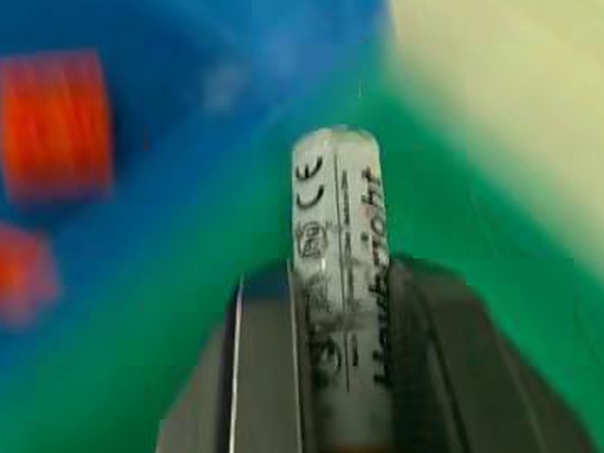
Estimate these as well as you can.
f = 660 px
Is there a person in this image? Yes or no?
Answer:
No
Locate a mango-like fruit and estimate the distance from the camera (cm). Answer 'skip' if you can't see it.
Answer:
skip
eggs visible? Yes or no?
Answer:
No
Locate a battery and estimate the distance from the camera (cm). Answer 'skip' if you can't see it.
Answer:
(343, 292), 9.2 cm
